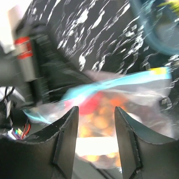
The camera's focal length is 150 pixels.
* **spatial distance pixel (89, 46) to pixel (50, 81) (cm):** 26.9
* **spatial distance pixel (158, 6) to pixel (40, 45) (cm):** 35.8
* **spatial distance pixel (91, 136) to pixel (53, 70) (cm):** 12.1
